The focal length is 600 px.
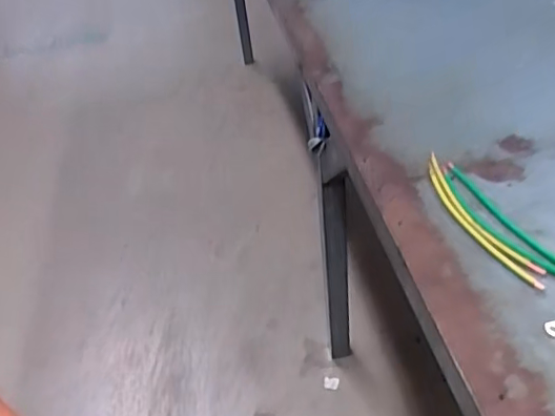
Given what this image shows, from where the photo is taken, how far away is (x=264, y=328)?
4.413 ft

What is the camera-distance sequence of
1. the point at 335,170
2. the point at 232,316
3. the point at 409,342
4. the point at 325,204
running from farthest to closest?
the point at 232,316 → the point at 409,342 → the point at 325,204 → the point at 335,170

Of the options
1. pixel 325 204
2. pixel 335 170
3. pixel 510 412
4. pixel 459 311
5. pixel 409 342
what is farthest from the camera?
pixel 409 342

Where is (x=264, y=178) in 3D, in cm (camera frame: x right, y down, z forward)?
(-3.6, -8.2, 164.8)

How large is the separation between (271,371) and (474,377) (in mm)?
800

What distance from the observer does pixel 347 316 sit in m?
1.200

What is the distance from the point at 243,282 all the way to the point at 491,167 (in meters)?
0.858

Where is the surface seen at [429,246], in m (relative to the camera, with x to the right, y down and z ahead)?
(0.145, 0.037, 0.579)

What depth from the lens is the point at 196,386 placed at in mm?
1192

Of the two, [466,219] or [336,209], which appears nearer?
[466,219]

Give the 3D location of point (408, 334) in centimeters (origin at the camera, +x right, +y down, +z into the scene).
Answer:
(25.0, 24.2, 115.7)

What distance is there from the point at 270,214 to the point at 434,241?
1114 mm

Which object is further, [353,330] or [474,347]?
[353,330]

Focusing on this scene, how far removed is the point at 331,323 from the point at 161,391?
0.367 meters

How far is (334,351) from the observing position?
4.070ft

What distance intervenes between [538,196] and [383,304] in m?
0.564

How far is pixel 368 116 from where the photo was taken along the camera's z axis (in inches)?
29.85

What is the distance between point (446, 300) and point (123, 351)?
3.230 feet

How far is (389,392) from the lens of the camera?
46.60 inches

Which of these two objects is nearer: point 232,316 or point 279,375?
point 279,375

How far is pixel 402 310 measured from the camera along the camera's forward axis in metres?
1.144

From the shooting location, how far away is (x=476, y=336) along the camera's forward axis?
486 millimetres

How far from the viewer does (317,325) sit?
1.264 metres
